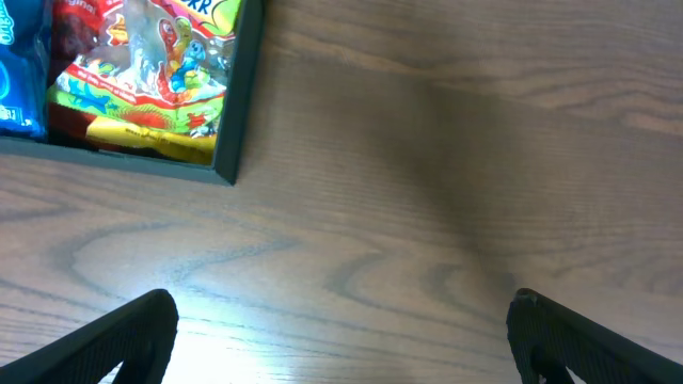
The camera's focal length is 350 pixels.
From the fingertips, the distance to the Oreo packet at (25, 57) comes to 0.283 meters.
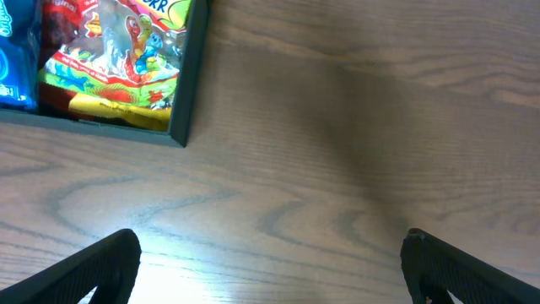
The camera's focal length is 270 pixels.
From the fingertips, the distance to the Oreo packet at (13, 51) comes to 0.279 meters.
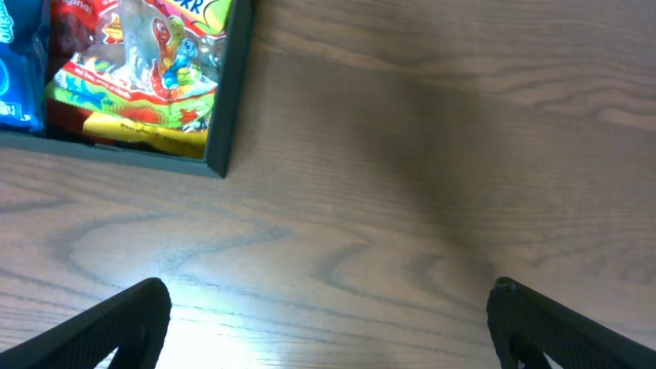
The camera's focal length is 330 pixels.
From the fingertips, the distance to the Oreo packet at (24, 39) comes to 0.288 meters.
